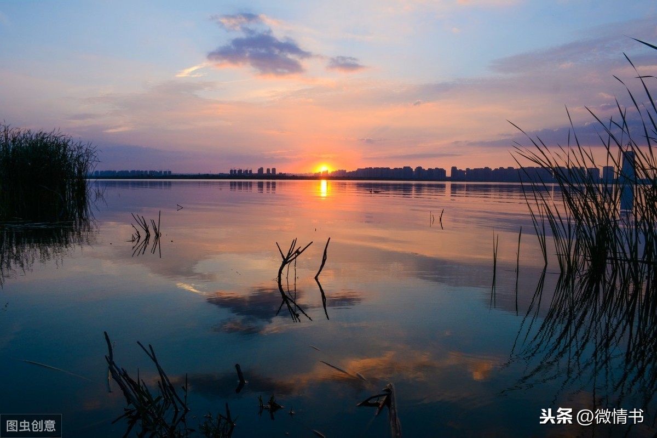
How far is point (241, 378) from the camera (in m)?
3.436
